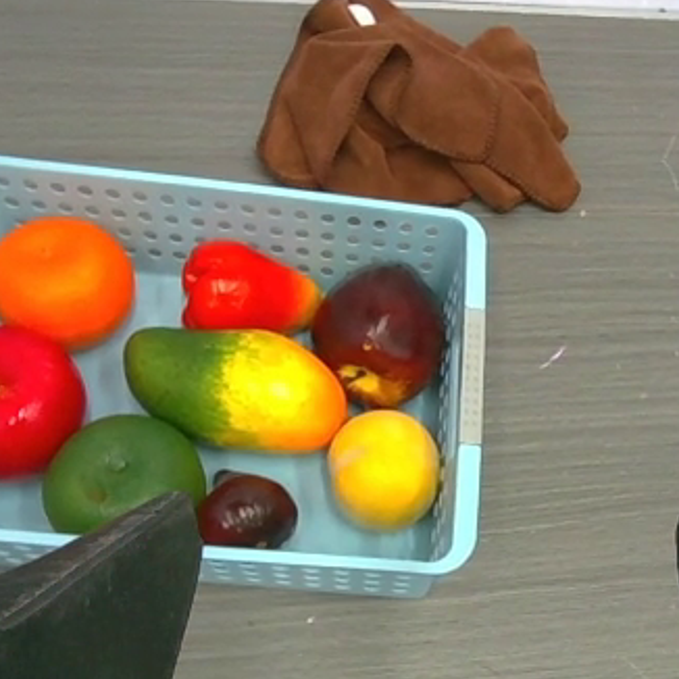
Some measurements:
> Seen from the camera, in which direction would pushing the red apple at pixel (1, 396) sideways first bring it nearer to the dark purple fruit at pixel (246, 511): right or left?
right
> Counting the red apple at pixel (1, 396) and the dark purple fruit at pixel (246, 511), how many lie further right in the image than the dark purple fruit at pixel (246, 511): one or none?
none
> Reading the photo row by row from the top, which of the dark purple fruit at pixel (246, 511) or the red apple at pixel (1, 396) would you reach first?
the red apple
